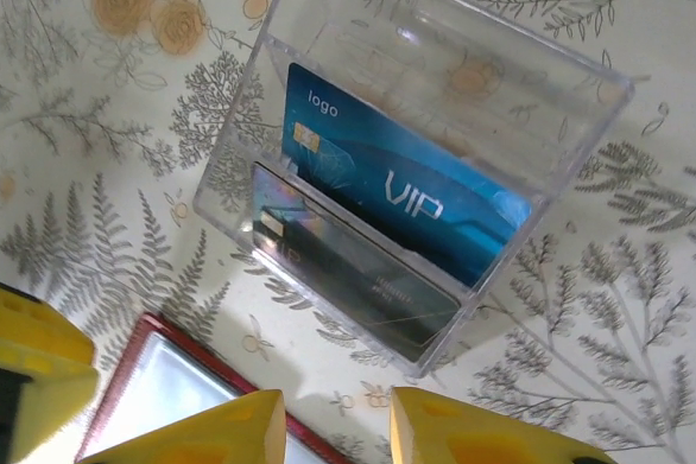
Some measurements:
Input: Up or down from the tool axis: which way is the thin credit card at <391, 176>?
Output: The gripper should go up.
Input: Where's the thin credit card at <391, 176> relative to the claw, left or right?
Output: I'd say right.
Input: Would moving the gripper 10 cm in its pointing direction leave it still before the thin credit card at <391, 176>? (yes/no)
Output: No.
